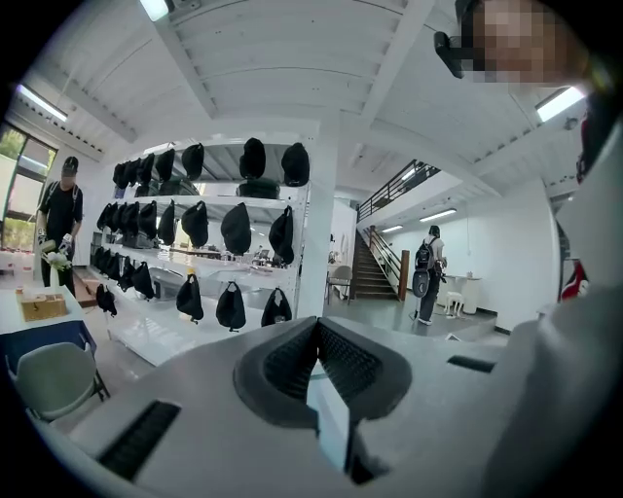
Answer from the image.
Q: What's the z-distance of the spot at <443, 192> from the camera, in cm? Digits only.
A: 221.1
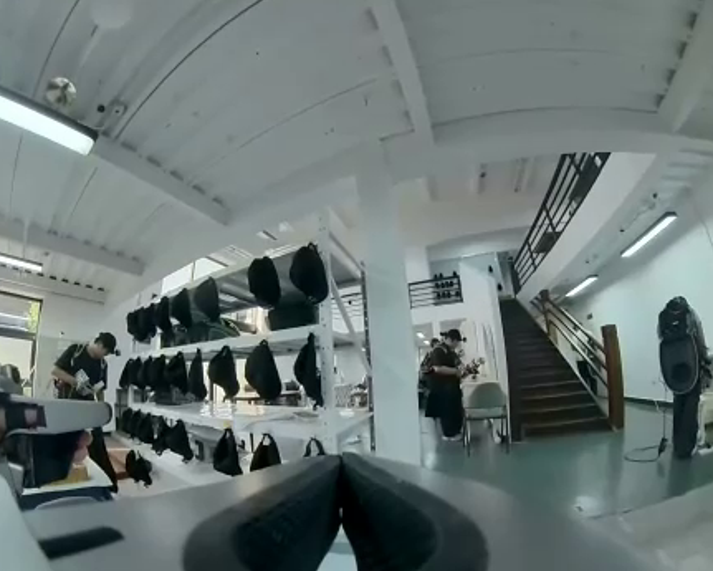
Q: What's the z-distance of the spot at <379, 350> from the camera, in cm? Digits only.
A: 132.9
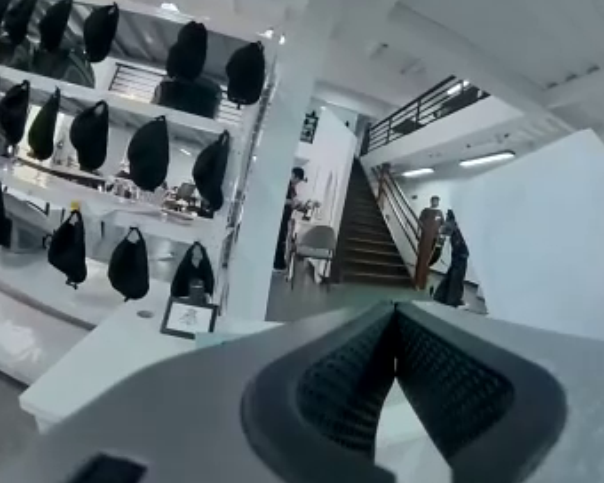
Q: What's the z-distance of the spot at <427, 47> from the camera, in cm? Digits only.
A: 150.6
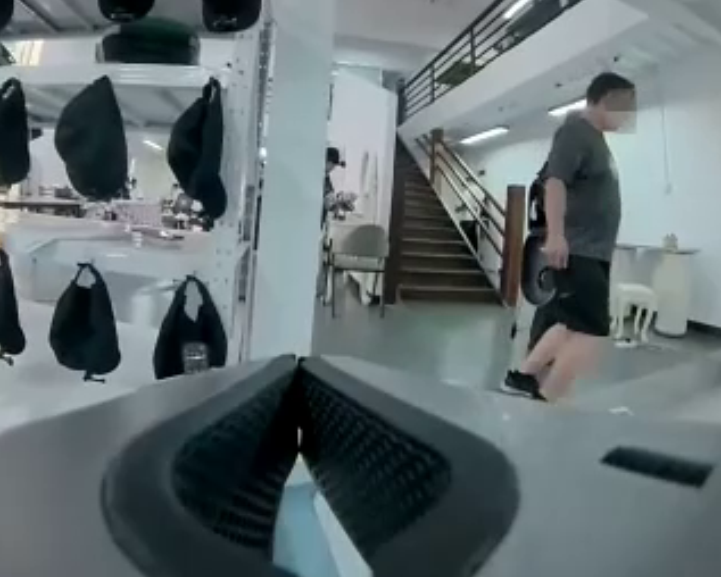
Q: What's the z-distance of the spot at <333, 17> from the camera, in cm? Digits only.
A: 99.7
